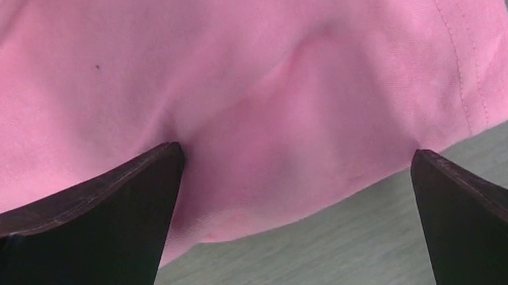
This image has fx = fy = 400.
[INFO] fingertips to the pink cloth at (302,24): 4.9 cm.
